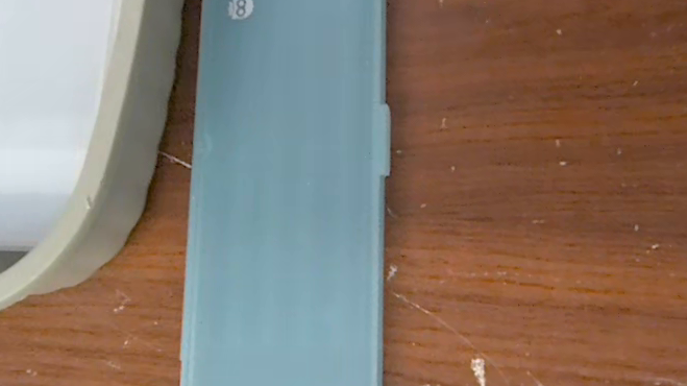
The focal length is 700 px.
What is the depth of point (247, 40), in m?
0.280
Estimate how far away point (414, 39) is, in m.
0.283
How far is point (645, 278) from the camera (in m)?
0.246
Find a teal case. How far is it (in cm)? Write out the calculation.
Location: (286, 165)
Edges: (193, 163), (389, 169)
Apparent span = sqrt((389 - 193)^2 + (169 - 163)^2) = 196 px
True span ≈ 7.6 cm
Depth = focal length * true span / apparent span = 700 * 7.6 / 196 = 27.1 cm
